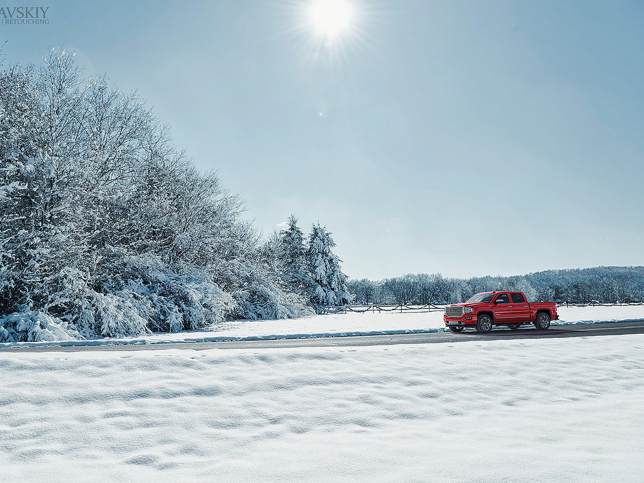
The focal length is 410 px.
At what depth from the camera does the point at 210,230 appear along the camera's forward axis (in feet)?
77.0

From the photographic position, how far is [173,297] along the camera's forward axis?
20.2 m

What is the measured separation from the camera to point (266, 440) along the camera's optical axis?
176 inches

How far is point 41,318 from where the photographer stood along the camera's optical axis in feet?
44.4

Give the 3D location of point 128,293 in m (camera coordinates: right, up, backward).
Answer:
(-8.51, -2.30, -17.66)

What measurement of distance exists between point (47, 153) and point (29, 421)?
14258 millimetres

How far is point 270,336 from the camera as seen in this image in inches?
574

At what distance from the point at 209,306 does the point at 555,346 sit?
629 inches

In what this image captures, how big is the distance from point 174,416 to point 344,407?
2.19m

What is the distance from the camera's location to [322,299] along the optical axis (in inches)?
1842

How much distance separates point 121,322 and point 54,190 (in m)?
5.80

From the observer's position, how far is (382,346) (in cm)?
909

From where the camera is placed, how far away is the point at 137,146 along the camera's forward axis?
20120 mm

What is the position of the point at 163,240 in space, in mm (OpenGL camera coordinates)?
(-8572, 27, -21696)

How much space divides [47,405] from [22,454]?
3.58 ft

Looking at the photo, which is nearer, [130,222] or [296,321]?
[130,222]

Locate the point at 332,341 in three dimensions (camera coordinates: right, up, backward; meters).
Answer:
(0.34, -3.27, -13.31)

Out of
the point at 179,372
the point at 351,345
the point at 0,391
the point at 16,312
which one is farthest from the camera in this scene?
the point at 16,312

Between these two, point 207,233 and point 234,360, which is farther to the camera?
point 207,233

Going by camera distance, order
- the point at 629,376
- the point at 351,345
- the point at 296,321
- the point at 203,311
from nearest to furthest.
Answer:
the point at 629,376 → the point at 351,345 → the point at 203,311 → the point at 296,321

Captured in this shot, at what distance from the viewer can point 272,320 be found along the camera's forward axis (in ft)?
88.8

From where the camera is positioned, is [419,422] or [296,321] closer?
[419,422]

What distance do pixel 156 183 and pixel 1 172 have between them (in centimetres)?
777
